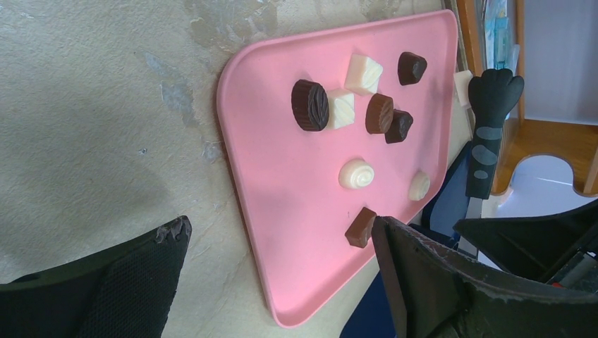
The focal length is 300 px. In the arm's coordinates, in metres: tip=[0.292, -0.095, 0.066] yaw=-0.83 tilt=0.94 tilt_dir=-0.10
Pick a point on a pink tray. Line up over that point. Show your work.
Pink tray: at (287, 160)
Where the gripper would land: (224, 195)
Error right in the image ~ 0.050 m
Error up in the image ~ 0.016 m
Image right, in the arm's axes = (cos(yaw), sin(yaw)) = (cos(-0.83), sin(-0.83)) = (0.675, -0.738)
Image up, in the arm's axes = (-sin(yaw), cos(yaw)) = (0.738, 0.675)
Move = error right * image right + error up * image up = 0.050 * (0.675, -0.738) + 0.016 * (0.738, 0.675) = (0.046, -0.026) m
Goal = tip + move = (0.292, -0.095) + (0.046, -0.026) = (0.338, -0.121) m
Length of the move = sqrt(0.046**2 + (-0.026)**2) = 0.053 m
Lined up before the move (within 0.02 m)? 0.053 >= 0.02, so no
